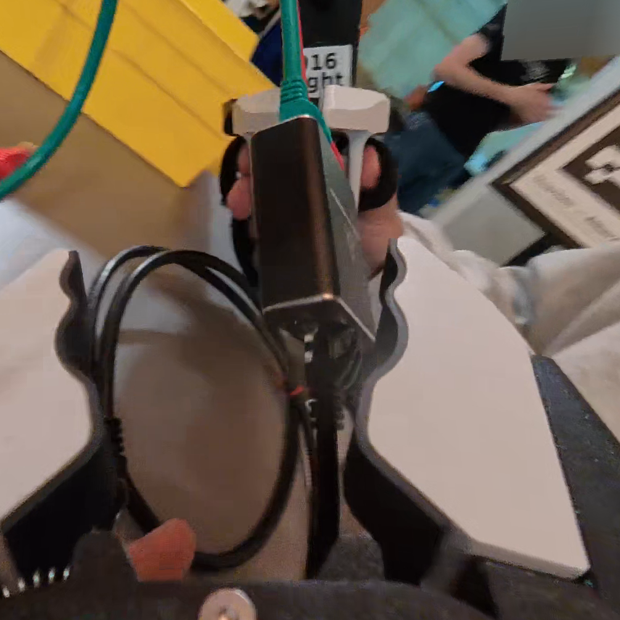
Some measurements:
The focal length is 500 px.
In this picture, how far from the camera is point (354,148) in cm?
19.9
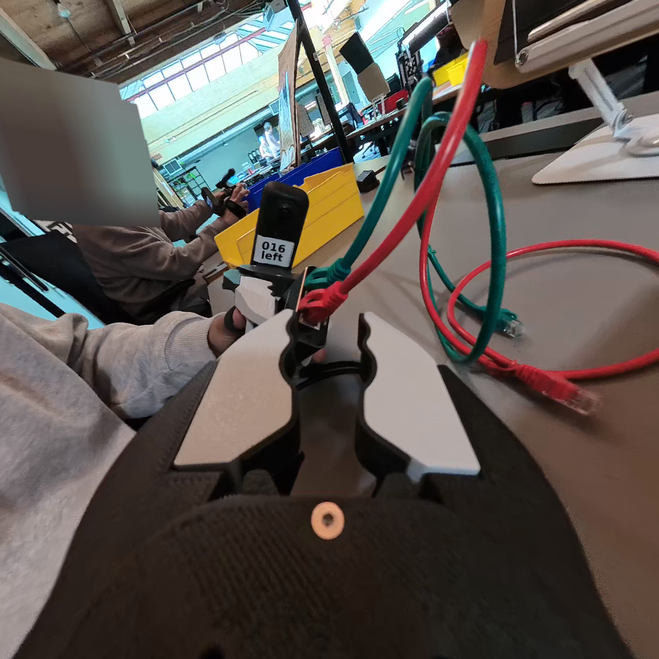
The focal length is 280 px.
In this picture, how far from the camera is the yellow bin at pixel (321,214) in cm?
53.9
